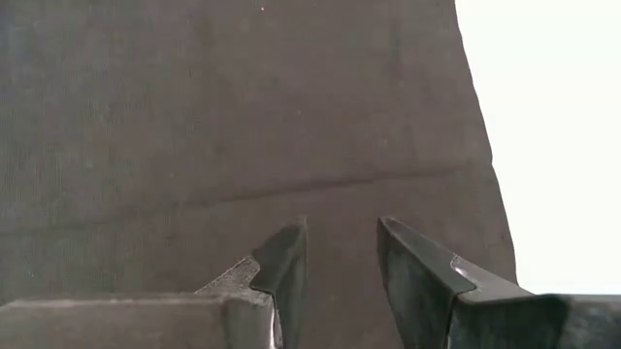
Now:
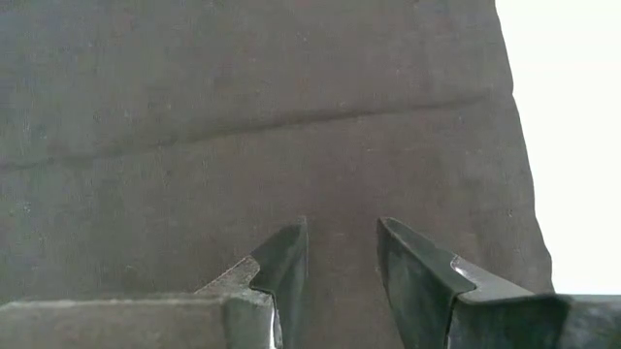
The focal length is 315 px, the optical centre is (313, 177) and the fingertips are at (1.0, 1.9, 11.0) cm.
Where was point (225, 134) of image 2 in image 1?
[225, 200]
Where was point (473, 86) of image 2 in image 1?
[456, 155]
